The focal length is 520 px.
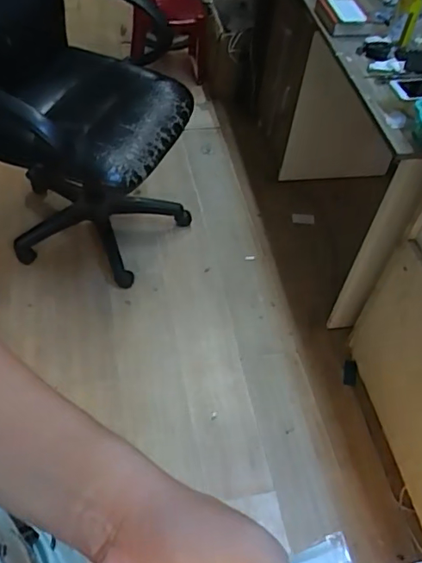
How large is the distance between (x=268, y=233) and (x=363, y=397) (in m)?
0.669

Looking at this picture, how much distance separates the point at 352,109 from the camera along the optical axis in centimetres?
184.1

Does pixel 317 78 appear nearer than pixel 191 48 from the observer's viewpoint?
Yes

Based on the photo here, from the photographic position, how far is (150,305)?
1730 millimetres

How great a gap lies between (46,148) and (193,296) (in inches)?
27.00

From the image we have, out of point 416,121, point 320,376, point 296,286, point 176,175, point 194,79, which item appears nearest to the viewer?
point 416,121

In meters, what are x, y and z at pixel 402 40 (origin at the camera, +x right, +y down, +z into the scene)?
(0.486, -0.612, 1.318)

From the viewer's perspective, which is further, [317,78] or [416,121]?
[317,78]

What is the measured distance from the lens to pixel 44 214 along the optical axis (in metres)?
1.780

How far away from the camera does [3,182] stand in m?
1.840

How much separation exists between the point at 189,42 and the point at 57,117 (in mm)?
1078

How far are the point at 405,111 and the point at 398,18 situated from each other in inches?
11.42

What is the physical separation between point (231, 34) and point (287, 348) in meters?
1.304

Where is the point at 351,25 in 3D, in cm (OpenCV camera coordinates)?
(36.6, -66.6, 135.1)

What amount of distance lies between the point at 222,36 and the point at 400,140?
4.193 ft

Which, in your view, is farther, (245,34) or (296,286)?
(245,34)

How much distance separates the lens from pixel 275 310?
5.578 ft

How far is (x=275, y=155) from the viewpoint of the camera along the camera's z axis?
2.022m

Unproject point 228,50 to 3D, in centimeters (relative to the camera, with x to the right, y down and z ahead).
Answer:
(7.1, -92.7, 207.8)

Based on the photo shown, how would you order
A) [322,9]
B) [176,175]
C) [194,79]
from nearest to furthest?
[322,9] → [176,175] → [194,79]

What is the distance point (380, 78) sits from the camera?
125.8cm

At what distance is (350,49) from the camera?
1.317 meters

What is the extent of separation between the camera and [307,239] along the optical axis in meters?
1.859
